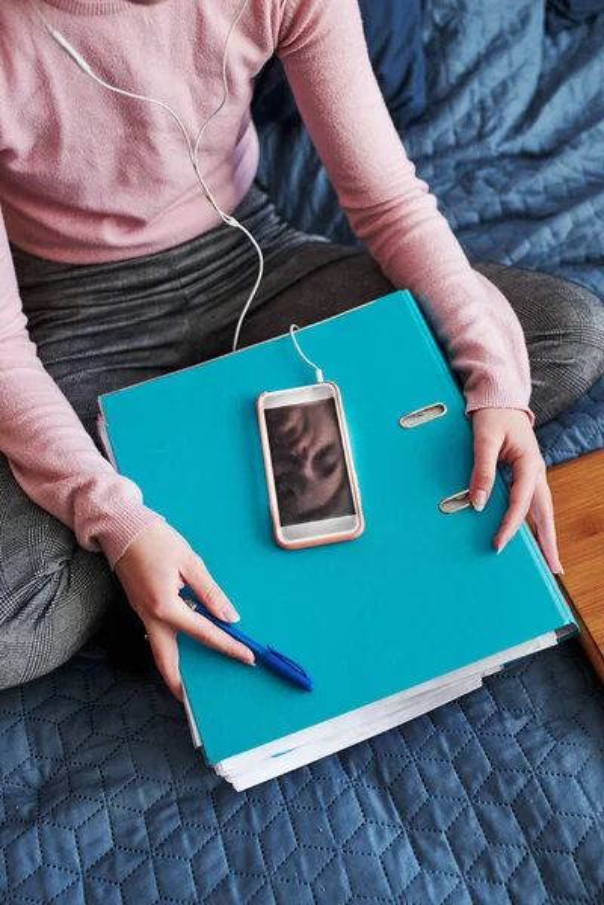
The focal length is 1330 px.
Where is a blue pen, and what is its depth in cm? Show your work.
Position in the image: (254, 646)
Edges: (180, 592), (311, 688)
Span in the image = √((311 - 180)² + (688 - 592)²) = 162 px
Actual span ≈ 13.1 cm
Distance from the camera = focal length · actual span / span in the image = 1330 · 13.1 / 162 = 107.5 cm
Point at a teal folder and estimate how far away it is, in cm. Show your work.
Position in the image: (335, 587)
Edges: (227, 356), (426, 677)
Span in the image = √((426 - 227)² + (677 - 356)²) = 378 px
Actual span ≈ 31.4 cm
Distance from the camera = focal length · actual span / span in the image = 1330 · 31.4 / 378 = 110.5 cm
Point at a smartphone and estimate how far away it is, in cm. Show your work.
Position in the image: (308, 466)
Edges: (296, 388), (322, 543)
Span in the image = √((322 - 296)² + (543 - 388)²) = 157 px
Actual span ≈ 13.3 cm
Distance from the camera = focal length · actual span / span in the image = 1330 · 13.3 / 157 = 112.7 cm
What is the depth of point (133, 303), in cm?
132.3
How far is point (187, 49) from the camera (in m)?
1.192
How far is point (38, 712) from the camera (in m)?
1.251
